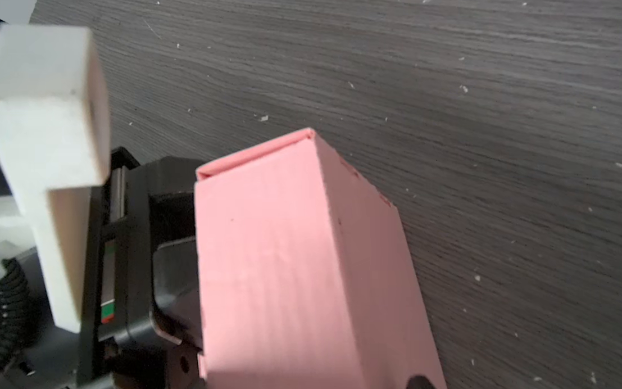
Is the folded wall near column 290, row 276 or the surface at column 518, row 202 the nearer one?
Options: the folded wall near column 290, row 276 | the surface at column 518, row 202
the folded wall near column 290, row 276
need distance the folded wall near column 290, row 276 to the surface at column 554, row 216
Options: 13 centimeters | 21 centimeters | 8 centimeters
13 centimeters
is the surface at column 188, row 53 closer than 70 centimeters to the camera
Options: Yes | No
Yes
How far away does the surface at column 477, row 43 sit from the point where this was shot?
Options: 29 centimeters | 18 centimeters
18 centimeters
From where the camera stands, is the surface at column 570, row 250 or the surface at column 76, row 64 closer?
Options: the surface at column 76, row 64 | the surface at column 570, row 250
the surface at column 76, row 64
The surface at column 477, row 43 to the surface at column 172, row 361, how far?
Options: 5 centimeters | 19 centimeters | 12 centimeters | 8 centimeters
19 centimeters
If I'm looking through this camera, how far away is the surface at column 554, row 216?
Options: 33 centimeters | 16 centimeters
16 centimeters
